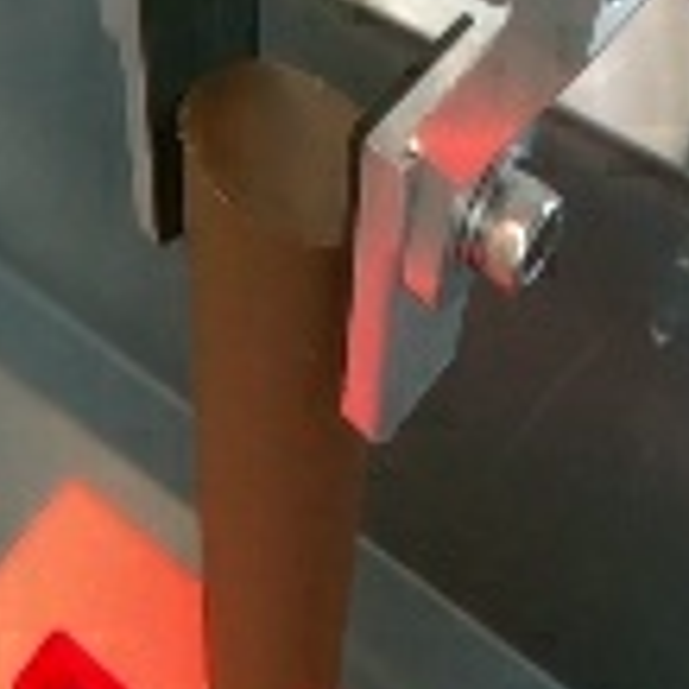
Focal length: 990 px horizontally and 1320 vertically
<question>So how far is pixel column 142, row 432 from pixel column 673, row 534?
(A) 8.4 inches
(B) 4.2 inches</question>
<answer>A</answer>
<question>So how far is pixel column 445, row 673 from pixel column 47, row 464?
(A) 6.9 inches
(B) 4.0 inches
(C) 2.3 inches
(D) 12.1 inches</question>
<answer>A</answer>
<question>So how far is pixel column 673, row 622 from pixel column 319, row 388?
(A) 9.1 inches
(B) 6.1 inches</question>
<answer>A</answer>
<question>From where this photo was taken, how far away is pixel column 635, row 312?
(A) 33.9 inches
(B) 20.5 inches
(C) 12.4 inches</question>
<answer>C</answer>
